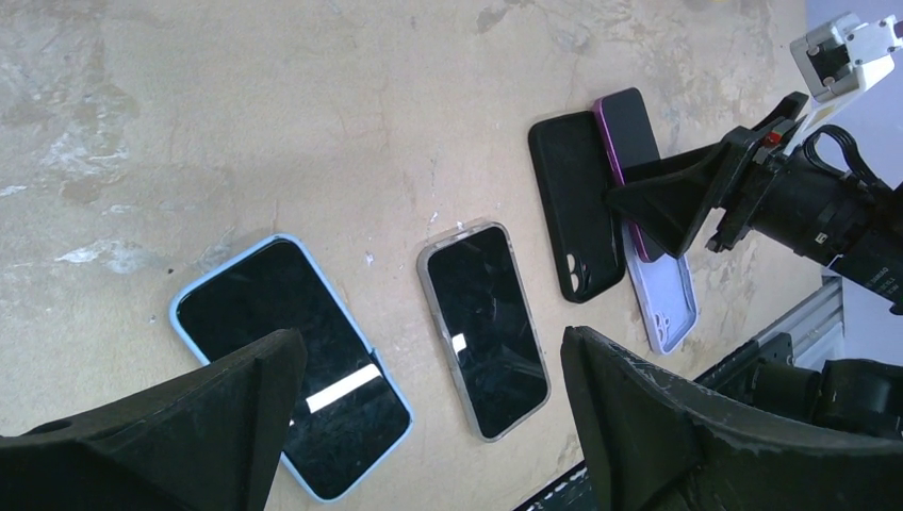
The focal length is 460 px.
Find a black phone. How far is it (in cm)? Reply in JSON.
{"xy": [469, 268], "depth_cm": 31.7}
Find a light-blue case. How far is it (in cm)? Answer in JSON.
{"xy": [236, 260], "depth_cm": 23.4}
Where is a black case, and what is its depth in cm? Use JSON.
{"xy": [572, 169], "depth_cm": 37.3}
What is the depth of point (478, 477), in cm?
34.1
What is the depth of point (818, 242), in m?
0.29
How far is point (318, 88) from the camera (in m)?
0.27
